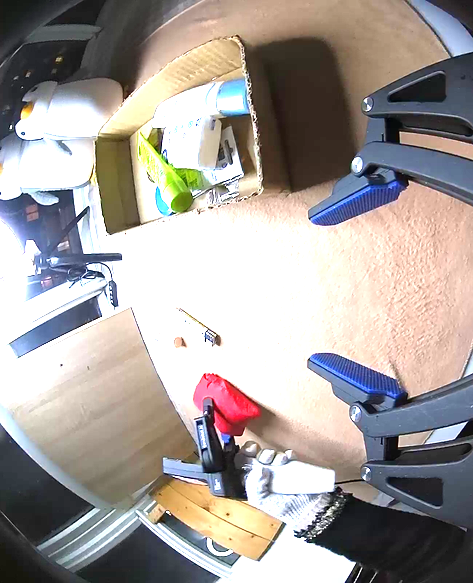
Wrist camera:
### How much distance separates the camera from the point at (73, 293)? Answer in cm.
40.0cm

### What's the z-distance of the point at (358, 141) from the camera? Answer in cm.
14.5cm

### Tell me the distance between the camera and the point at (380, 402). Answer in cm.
6.3cm

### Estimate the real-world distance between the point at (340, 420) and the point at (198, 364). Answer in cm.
25.7cm

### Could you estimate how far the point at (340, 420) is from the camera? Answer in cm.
27.0cm

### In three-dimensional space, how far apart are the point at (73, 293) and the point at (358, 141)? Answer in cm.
58.1cm

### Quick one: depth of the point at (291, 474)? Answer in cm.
21.4cm

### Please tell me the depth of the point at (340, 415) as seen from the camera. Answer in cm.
26.6cm

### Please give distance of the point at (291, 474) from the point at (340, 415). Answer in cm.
10.8cm

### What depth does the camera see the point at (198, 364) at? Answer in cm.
38.1cm

